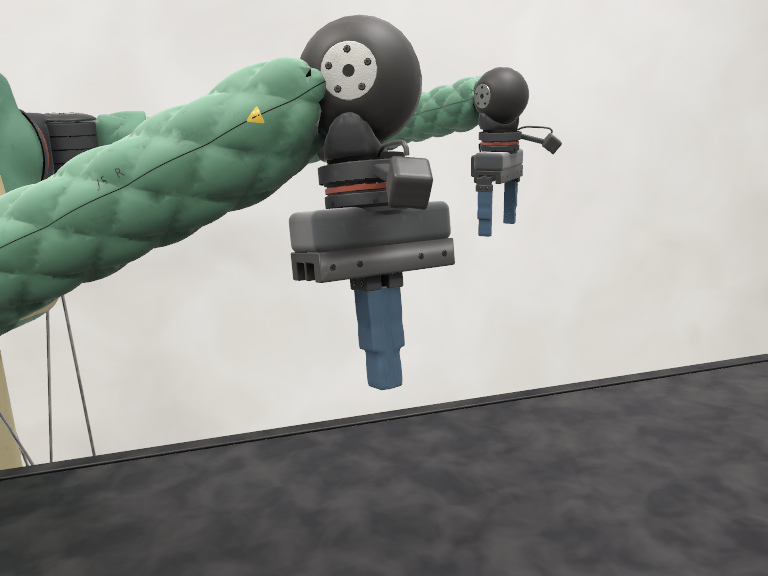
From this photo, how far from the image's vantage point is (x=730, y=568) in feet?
1.87

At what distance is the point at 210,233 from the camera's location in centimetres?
199.9

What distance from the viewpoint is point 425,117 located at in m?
1.17

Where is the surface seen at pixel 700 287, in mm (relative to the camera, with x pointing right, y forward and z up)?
(1226, 2554, 2)

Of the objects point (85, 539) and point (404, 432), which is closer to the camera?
point (85, 539)

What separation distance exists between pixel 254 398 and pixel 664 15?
1.87 m

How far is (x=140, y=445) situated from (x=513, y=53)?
5.685ft

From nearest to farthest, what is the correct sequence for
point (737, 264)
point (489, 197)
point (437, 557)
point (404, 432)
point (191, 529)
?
point (437, 557) < point (191, 529) < point (404, 432) < point (489, 197) < point (737, 264)

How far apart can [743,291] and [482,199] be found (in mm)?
2020

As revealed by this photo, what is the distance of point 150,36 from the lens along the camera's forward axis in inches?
71.47

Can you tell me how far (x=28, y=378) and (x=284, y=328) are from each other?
77.1cm

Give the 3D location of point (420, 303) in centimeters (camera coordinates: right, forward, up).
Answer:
(12.5, 225.0, -5.3)

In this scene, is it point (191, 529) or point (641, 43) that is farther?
point (641, 43)

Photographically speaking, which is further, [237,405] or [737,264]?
[737,264]

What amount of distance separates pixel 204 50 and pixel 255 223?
0.51m

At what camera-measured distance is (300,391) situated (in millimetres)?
2216

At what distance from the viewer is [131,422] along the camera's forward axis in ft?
6.85

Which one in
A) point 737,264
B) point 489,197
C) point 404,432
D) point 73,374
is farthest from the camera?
point 737,264

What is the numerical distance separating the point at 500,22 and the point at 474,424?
1616 millimetres

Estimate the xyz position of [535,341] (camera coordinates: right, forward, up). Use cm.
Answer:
(55.5, 241.5, -19.6)

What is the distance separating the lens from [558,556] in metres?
0.59

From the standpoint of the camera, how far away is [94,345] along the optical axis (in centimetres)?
199.4

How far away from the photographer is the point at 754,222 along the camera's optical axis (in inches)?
100.06
